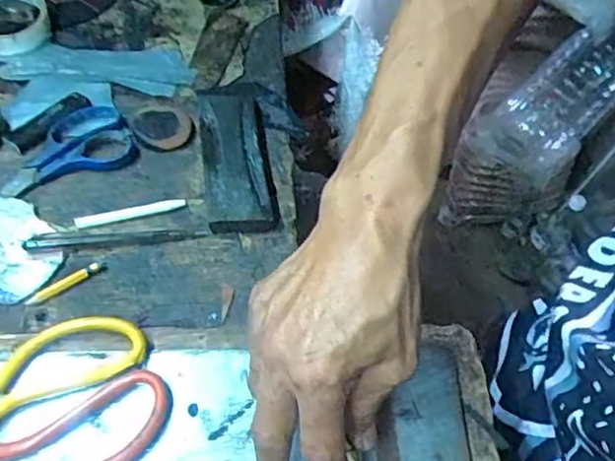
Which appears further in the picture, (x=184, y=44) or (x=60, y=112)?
(x=184, y=44)

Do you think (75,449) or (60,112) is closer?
(75,449)

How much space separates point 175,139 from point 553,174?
1237mm

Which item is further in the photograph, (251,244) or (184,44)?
(184,44)

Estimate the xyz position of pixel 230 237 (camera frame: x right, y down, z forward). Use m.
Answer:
(-0.061, 0.006, 0.490)

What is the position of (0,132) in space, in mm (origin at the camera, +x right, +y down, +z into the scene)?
(-264, -84, 531)

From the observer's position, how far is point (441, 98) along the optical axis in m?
0.316

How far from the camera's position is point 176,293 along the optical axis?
45.3 centimetres

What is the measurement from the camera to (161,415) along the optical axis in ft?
1.198

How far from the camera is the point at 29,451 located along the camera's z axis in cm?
35.3

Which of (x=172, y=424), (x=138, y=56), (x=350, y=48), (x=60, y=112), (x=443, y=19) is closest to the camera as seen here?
(x=443, y=19)

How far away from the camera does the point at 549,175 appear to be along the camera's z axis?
1541 millimetres

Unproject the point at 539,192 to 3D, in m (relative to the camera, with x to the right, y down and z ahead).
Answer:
(0.585, -0.096, 1.555)

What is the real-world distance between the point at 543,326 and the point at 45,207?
41.1cm

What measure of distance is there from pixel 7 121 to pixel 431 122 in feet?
1.336

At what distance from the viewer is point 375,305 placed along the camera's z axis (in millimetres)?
290

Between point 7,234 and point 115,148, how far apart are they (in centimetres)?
11.8

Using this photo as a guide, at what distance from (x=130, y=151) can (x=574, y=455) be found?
408 millimetres

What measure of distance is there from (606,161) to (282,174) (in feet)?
4.064

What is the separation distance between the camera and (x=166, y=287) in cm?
45.6

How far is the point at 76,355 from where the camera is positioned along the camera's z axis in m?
0.390

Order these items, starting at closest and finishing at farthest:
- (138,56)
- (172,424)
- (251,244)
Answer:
(172,424), (251,244), (138,56)

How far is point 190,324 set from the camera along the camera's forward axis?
1.440 feet
